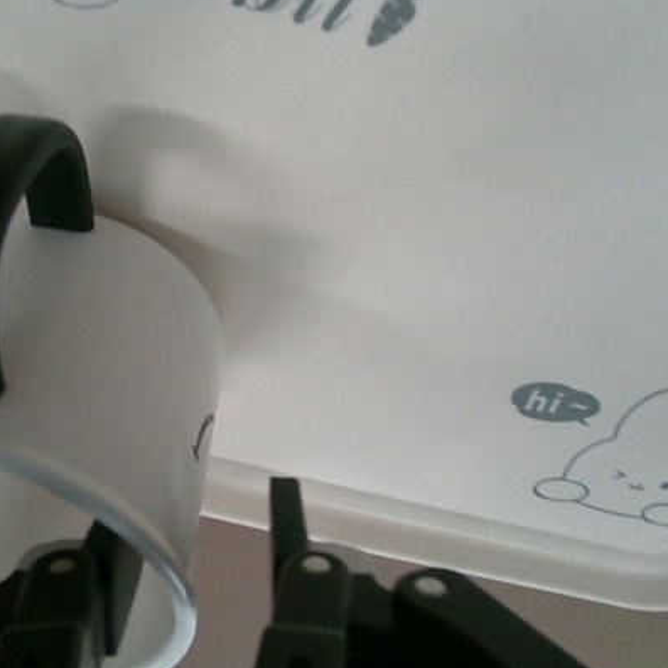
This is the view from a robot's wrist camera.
1. How far off are the gripper fingertips from the handle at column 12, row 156? Round it. Don't use digits.
ten centimetres
2. How far apart are the fingertips and the tray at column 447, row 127? Round it. Don't use digits.
twelve centimetres
